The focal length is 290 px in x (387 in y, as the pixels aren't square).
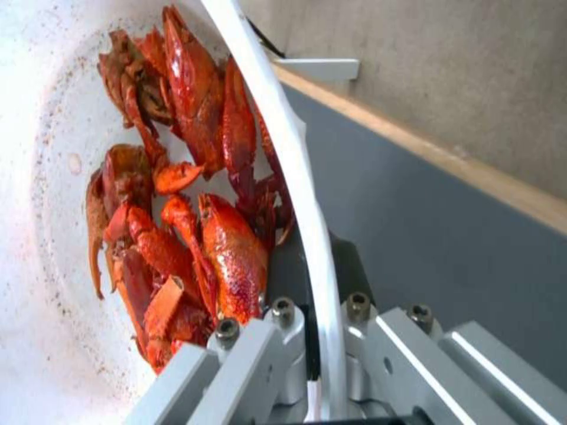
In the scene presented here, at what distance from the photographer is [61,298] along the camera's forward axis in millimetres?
199

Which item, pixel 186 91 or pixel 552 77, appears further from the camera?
pixel 552 77

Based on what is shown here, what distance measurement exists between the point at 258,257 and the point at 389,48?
1.04 meters

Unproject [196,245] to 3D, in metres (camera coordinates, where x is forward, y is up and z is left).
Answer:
(0.144, -0.012, 0.043)

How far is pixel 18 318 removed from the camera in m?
0.19

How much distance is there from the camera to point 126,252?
15.8cm

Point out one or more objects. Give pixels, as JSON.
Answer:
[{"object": "shrimp", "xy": [195, 200]}]

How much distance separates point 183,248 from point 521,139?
966 millimetres

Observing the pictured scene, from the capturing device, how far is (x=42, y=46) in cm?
15.9

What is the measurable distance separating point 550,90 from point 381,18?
509 millimetres

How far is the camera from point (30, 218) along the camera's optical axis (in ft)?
0.61

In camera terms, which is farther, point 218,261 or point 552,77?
point 552,77

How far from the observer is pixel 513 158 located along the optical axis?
2.666 feet

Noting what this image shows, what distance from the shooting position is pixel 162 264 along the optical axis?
153 millimetres

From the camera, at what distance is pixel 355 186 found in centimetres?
27.8

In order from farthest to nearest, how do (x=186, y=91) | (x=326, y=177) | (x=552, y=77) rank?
1. (x=552, y=77)
2. (x=326, y=177)
3. (x=186, y=91)

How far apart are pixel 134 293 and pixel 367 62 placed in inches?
42.47

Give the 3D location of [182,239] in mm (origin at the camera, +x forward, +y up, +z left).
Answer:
(156, -11, 54)
